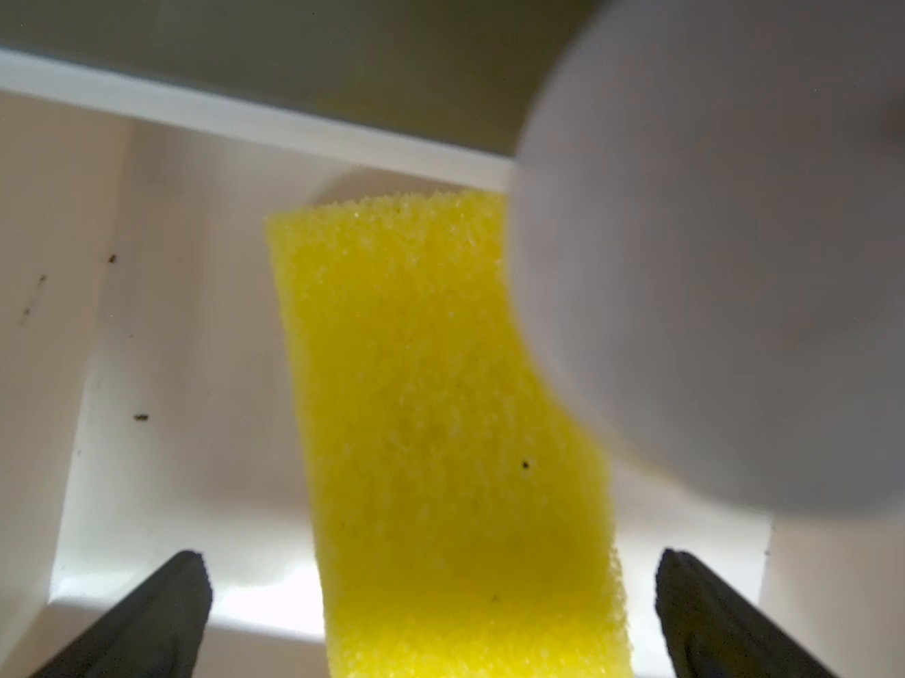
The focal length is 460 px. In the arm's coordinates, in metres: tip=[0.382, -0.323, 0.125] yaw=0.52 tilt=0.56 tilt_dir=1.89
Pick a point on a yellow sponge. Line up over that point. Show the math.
Yellow sponge: pixel (455, 475)
Going straight down, the gripper lands at: (435, 564)
Offset right in the image ~ 0.004 m
Offset up in the image ~ 0.017 m
Image right, in the arm's axes = (cos(yaw), sin(yaw)) = (cos(0.52), sin(0.52)) = (0.868, 0.497)
Image up, in the arm's axes = (-sin(yaw), cos(yaw)) = (-0.497, 0.868)
Move = offset right * image right + offset up * image up = 0.004 * (0.868, 0.497) + 0.017 * (-0.497, 0.868) = (-0.005, 0.017) m
New position = tip + move = (0.382, -0.323) + (-0.005, 0.017) = (0.377, -0.306) m
Distance to move = sqrt((-0.005)**2 + 0.017**2) = 0.018 m
Lined up already (within 0.02 m)? 0.018 < 0.02, so yes
